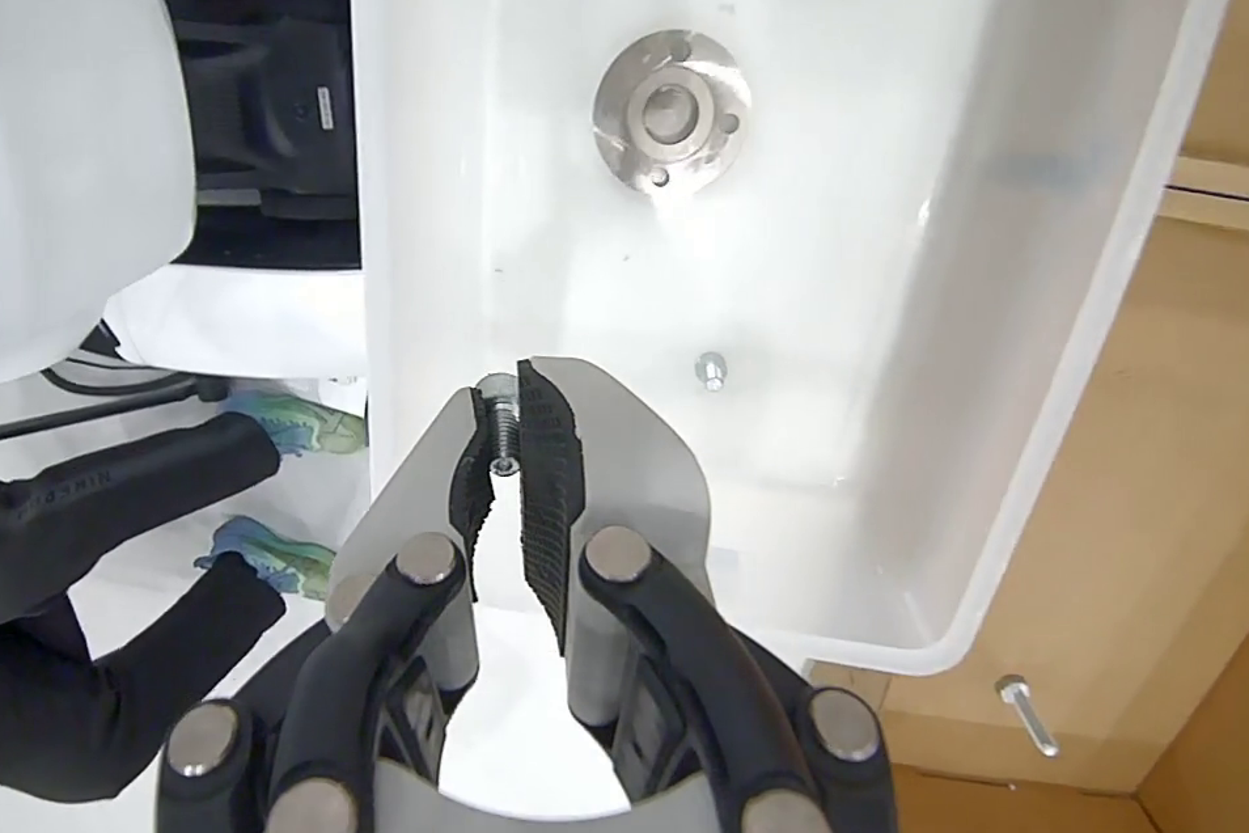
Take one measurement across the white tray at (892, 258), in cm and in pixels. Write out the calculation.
True size ≈ 19.3 cm
Edge pixels: (365, 204), (1156, 204)
Apparent size = 1156 - 365 = 791 px
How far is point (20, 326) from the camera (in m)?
0.25
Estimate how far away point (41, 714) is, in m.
0.80
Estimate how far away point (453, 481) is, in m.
0.10
